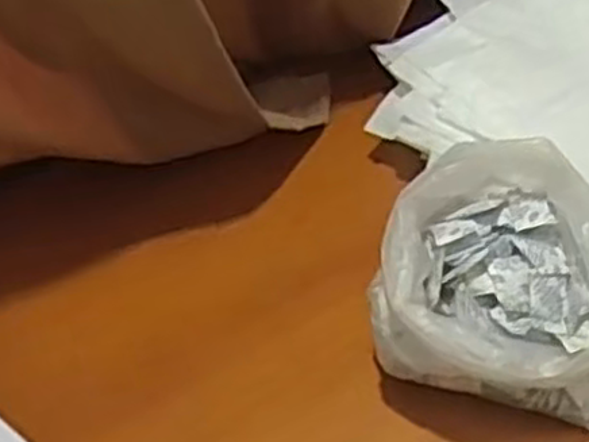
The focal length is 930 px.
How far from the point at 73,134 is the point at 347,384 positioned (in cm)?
27.3

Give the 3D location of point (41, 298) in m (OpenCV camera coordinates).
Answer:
(-0.179, 0.058, 0.737)

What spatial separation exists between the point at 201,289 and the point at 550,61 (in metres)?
0.327

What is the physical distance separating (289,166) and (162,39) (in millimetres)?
154

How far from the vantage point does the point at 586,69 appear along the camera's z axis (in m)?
0.728

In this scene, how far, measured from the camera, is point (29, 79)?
70.1cm

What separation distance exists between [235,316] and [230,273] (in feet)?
0.126

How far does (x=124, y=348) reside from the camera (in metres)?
0.691

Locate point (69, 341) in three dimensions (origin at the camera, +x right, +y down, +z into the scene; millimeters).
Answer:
(-152, 86, 700)

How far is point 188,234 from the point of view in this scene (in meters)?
0.755

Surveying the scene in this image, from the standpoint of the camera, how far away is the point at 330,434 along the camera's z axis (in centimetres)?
62.2

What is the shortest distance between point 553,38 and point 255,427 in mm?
391

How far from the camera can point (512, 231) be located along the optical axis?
0.586 metres

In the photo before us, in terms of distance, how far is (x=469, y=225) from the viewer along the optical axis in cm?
58.9

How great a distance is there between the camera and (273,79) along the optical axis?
2.746ft

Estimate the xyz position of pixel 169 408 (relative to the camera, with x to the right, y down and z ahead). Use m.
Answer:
(-0.082, 0.128, 0.659)

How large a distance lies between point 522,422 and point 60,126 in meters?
0.392

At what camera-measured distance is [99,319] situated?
2.333 ft
